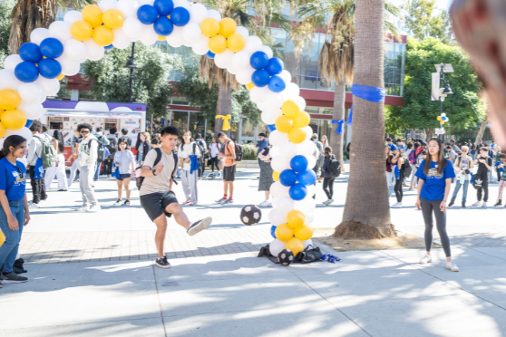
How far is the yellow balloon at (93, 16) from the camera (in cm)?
602.7
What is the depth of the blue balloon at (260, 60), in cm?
644.3
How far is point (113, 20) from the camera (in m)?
6.059
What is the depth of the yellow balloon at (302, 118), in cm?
645.7
